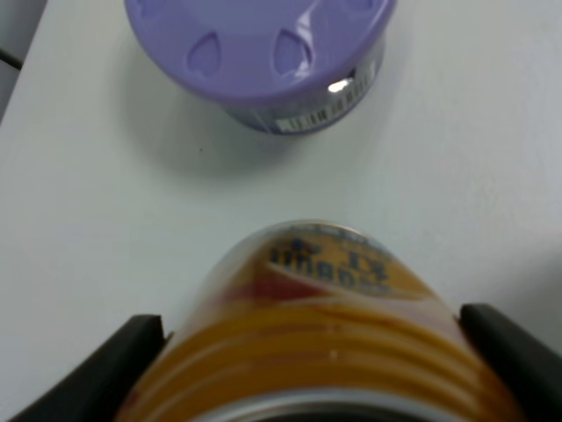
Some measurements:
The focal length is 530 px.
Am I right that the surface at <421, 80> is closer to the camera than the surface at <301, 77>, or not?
No.
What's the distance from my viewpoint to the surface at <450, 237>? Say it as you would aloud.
Sixteen centimetres.
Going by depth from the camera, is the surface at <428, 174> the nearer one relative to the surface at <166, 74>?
No.
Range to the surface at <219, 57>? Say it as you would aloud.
Thirteen centimetres.
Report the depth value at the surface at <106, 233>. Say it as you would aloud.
Eighteen centimetres.
